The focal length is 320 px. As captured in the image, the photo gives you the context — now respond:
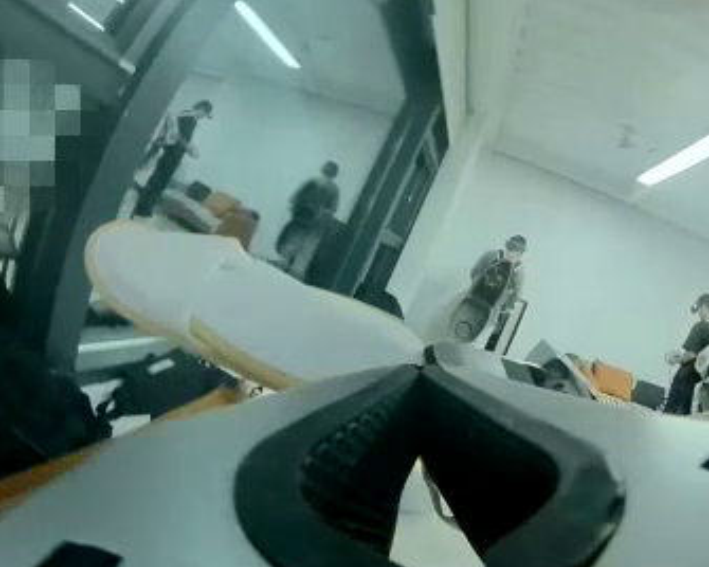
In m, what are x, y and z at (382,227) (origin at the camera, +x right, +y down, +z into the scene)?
(0.184, -0.380, 2.143)

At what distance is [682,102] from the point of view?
1.335m

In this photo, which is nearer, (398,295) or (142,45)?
(142,45)

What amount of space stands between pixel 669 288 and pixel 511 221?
7.676 ft

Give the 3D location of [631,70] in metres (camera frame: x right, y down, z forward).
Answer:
(1.967, -1.457, 1.404)

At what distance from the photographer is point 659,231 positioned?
2.935 m

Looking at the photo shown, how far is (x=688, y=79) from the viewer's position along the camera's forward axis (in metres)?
1.127

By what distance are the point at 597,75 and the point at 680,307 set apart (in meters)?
3.293

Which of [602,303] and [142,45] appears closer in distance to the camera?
[142,45]

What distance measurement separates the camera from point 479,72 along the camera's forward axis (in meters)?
2.066

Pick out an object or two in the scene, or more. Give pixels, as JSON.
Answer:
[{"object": "slippers", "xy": [225, 309]}]

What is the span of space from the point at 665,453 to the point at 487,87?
2.962 metres

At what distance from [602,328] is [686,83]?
9.623ft

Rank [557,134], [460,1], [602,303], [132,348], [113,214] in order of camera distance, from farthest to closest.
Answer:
[602,303] > [557,134] > [460,1] > [132,348] > [113,214]

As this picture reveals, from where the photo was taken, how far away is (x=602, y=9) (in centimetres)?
111.2

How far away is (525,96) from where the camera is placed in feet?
7.884

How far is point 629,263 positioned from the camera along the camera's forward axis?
308.8 cm

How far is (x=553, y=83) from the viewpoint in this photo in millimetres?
2041
